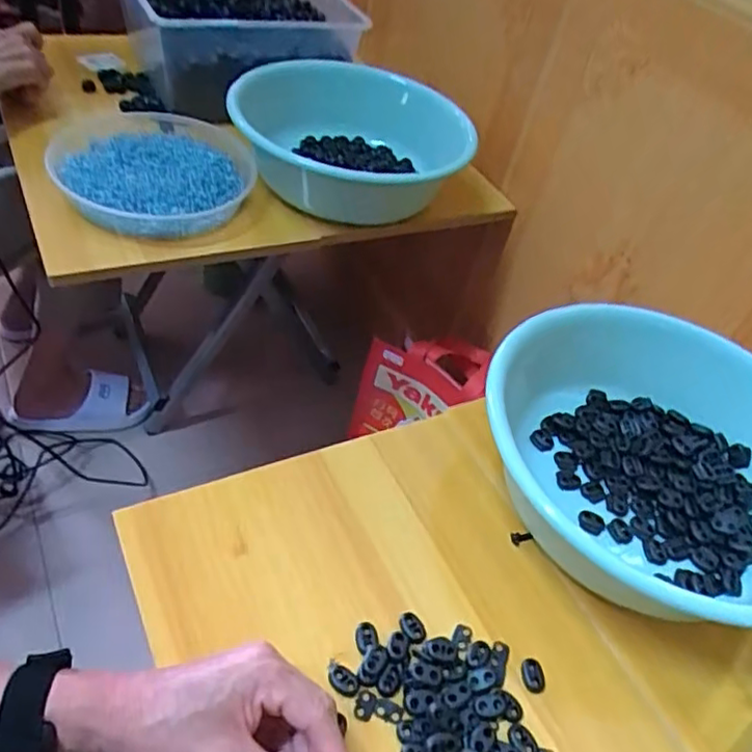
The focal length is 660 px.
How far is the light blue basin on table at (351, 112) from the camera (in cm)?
85.0
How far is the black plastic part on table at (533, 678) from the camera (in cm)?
46.5
